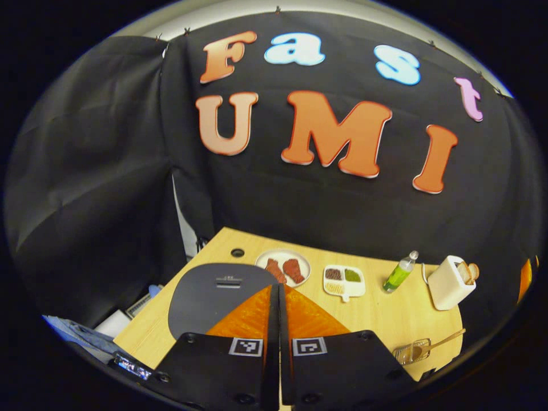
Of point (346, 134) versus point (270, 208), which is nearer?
point (346, 134)

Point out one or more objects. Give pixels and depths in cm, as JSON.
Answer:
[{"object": "table", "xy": [381, 319], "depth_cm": 39.7}]

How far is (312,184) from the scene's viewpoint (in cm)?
67.3

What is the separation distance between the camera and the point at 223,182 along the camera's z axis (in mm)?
826

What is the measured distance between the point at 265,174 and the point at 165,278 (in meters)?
1.107

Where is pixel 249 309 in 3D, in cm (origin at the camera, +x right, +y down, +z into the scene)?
(-1.6, 7.4, 9.7)

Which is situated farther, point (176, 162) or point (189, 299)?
point (176, 162)

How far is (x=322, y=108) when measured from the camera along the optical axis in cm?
52.8

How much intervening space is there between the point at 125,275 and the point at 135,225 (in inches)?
13.70

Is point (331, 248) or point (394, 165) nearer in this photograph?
point (394, 165)

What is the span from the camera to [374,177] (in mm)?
577

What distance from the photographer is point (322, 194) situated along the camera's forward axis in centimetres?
67.7

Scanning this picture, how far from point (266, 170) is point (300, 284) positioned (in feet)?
1.644

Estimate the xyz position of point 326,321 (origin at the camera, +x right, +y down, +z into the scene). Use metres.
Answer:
(0.030, 0.075, 0.081)

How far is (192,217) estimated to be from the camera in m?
1.099

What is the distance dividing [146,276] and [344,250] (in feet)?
3.826

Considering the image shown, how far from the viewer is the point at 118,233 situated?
0.606 meters

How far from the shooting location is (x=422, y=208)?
541mm
